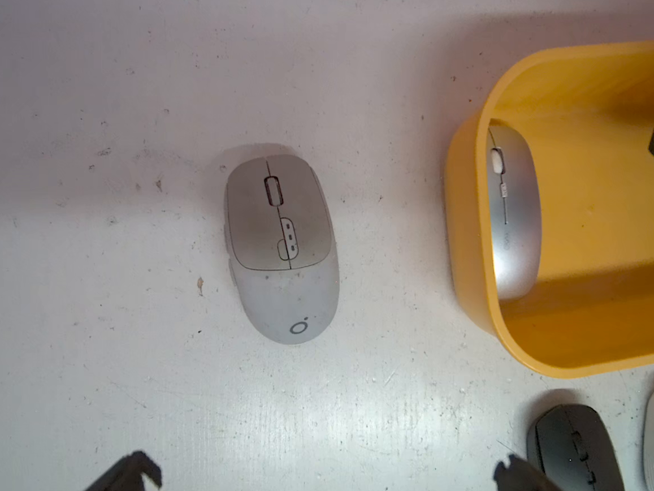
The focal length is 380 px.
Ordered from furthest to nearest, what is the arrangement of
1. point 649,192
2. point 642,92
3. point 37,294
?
1. point 649,192
2. point 642,92
3. point 37,294

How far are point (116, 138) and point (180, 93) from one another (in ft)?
0.151

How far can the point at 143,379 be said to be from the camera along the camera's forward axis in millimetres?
232

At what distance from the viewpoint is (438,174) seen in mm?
263

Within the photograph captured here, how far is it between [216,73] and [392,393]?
226 mm

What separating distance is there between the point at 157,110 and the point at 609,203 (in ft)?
1.042

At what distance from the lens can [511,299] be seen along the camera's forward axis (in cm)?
26.2

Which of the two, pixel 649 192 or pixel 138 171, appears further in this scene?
pixel 649 192

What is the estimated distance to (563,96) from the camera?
258 millimetres

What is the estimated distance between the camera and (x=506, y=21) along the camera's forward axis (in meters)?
0.269

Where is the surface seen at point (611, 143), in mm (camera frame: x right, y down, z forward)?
(205, -68, 282)

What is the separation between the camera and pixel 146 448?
232mm

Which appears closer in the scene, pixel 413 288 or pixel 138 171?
pixel 138 171

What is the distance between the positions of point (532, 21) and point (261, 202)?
0.729ft

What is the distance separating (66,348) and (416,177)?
0.244 meters

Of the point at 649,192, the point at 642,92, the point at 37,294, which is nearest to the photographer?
the point at 37,294

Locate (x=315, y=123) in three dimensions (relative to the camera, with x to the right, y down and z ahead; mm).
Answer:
(-8, -73, 249)

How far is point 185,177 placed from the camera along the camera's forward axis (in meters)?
0.236

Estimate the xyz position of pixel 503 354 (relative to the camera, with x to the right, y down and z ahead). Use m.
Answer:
(0.127, 0.074, 0.272)

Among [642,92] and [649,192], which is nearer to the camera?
[642,92]

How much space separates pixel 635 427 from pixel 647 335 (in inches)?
4.21

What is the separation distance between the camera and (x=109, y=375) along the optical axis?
22.9 centimetres

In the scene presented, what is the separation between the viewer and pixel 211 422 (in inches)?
9.39
